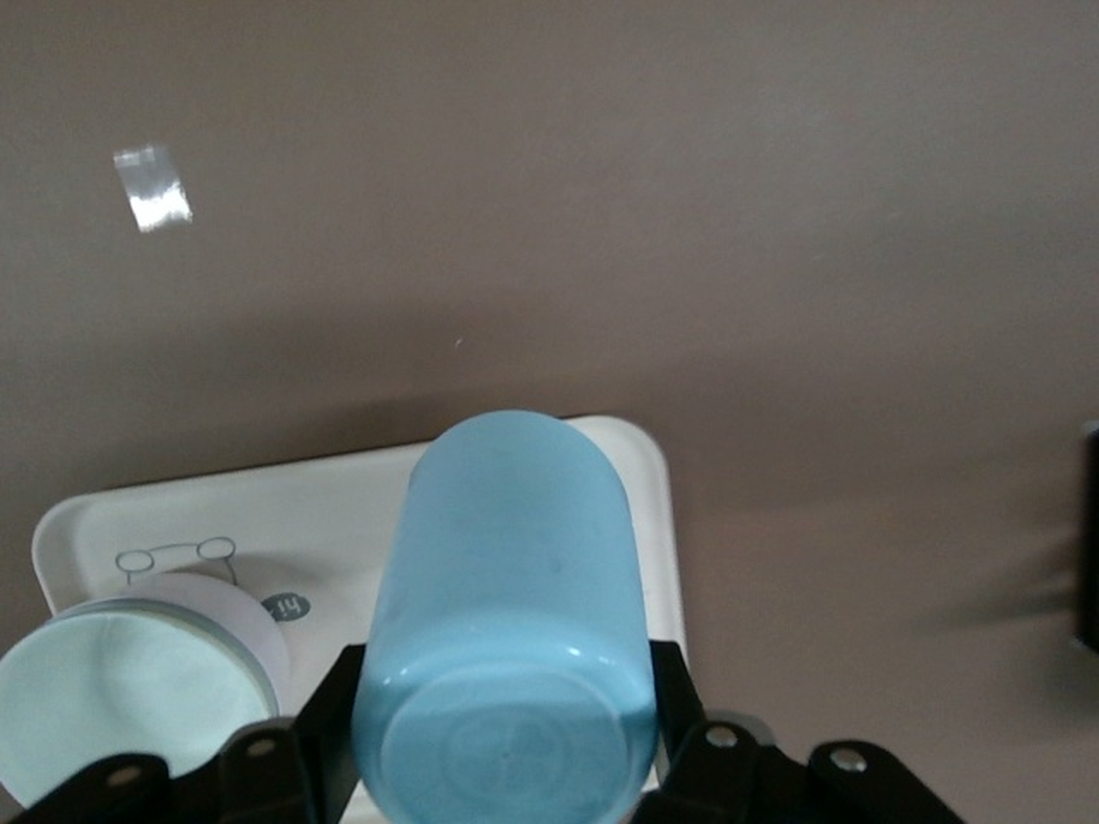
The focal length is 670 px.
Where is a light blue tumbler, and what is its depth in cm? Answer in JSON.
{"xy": [505, 704], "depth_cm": 11.7}
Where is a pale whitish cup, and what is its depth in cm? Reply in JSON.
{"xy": [158, 668], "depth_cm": 32.6}
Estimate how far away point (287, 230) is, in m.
0.293
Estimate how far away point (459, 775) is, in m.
0.121
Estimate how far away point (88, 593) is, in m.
0.331
